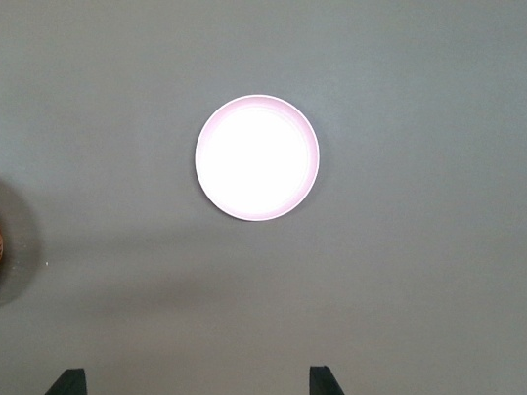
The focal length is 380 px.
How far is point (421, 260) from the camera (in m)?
0.631
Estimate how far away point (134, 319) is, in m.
0.662
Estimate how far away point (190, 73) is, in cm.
59.2
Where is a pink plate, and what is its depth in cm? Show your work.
Position in the image: (256, 153)
Endpoints: (257, 95), (257, 220)
Apparent size = 220 - 95 = 125 px
Physical size ~ 19.6 cm
Distance from the camera = focal length * physical size / apparent size = 380 * 19.6 / 125 = 59.6 cm
